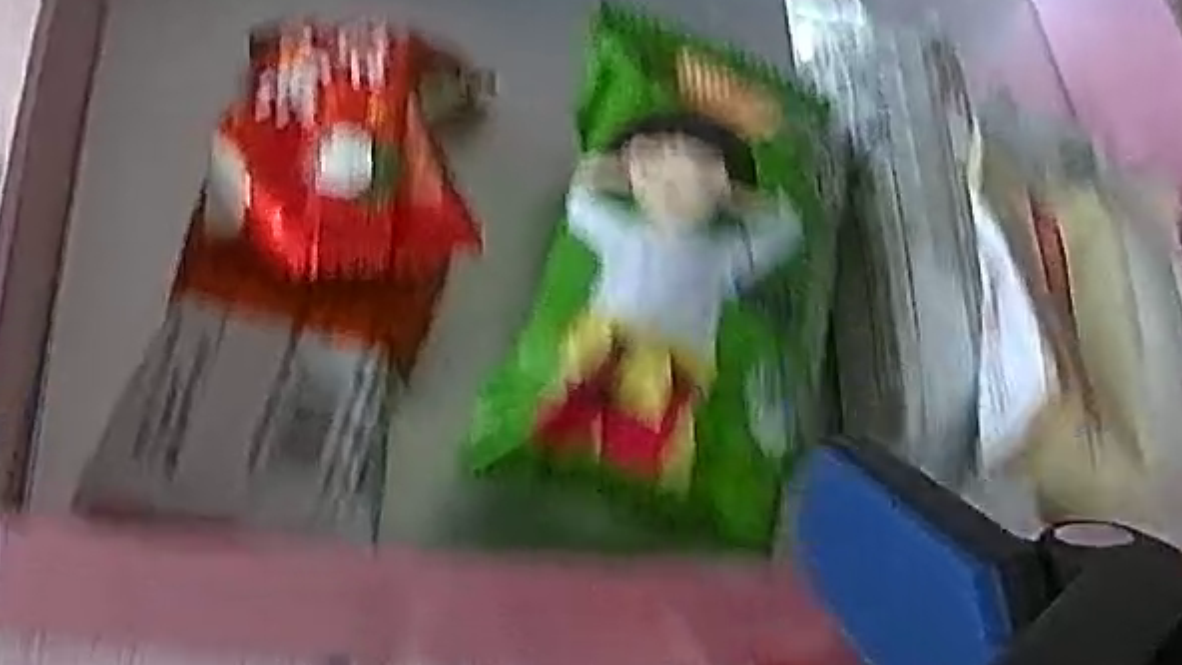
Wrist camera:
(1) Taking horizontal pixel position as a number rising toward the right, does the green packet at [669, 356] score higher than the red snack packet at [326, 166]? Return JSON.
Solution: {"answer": "yes"}
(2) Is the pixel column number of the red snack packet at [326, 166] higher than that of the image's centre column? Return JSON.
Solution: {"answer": "no"}
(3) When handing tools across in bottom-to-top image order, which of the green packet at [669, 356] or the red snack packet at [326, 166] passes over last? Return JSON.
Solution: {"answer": "the red snack packet"}
